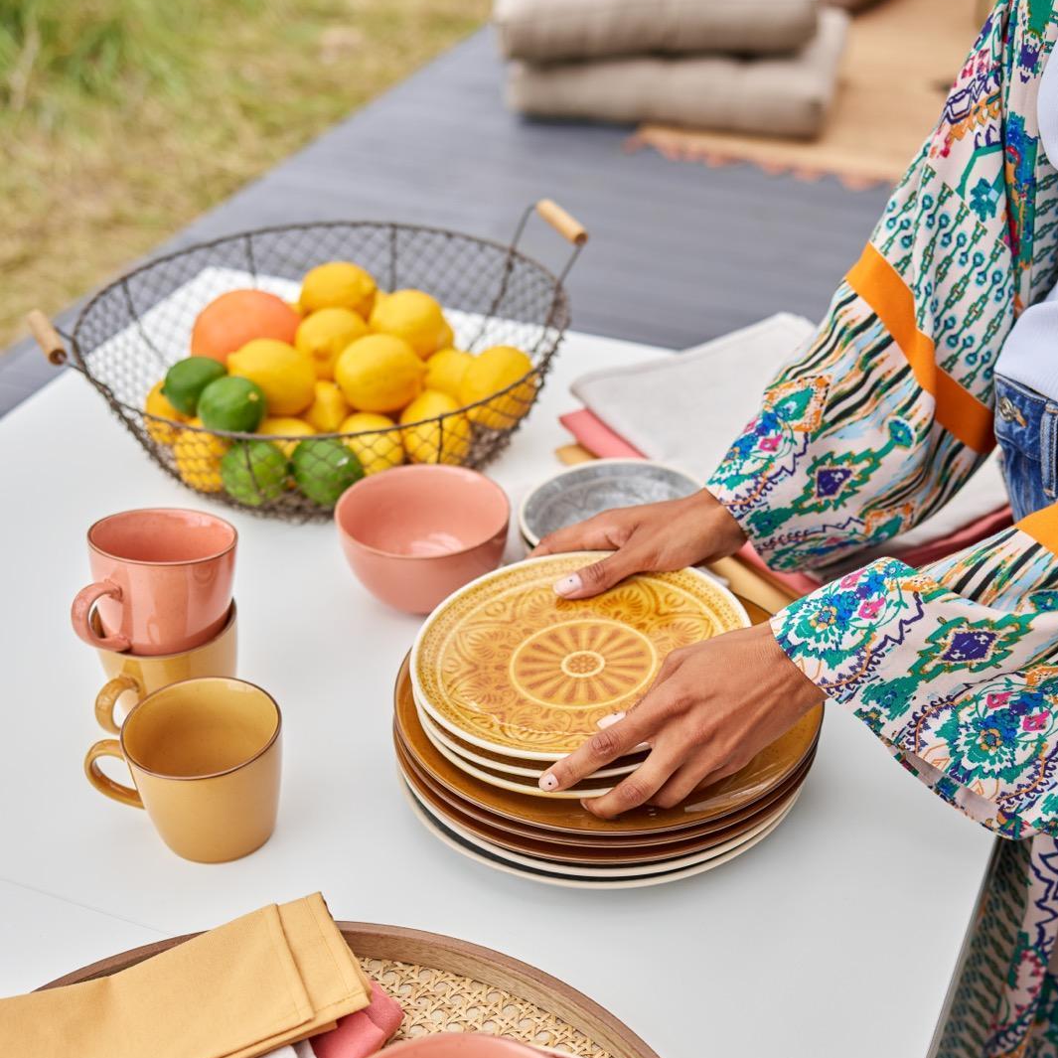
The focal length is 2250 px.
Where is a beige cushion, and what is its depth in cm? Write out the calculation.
Position in the image: (693, 86)
Endpoints: (506, 95), (833, 82)
Span in pixels = sqrt((833 - 506)^2 + (95 - 82)^2) = 327 px
True span: about 49.0 cm
Distance from the camera = focal length * true span / span in pixels = 2250 * 49.0 / 327 = 337.2 cm
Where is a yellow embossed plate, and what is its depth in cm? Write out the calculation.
Position in the image: (556, 653)
Endpoints: (417, 691), (738, 602)
Span in pixels = sqrt((738 - 417)^2 + (691 - 602)^2) = 333 px
True span: about 19.8 cm
Distance from the camera = focal length * true span / span in pixels = 2250 * 19.8 / 333 = 133.8 cm
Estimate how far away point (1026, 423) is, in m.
1.337
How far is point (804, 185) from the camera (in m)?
3.198
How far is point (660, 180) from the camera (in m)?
3.186
